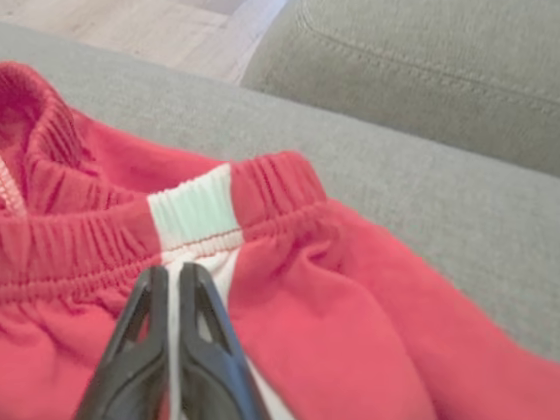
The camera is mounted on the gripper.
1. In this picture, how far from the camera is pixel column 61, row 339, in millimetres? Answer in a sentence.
Along the camera's viewing axis, pixel column 61, row 339 is 93 mm out.
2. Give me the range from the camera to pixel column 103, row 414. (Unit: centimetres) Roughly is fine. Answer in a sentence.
Pixel column 103, row 414 is at a depth of 6 cm.
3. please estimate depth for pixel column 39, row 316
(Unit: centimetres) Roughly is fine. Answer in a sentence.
Pixel column 39, row 316 sits 9 cm from the camera.
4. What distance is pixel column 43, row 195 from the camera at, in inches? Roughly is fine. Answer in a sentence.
Pixel column 43, row 195 sits 5 in from the camera.
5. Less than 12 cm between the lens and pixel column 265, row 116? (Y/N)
N.
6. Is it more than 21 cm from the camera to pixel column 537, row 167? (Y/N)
Y.
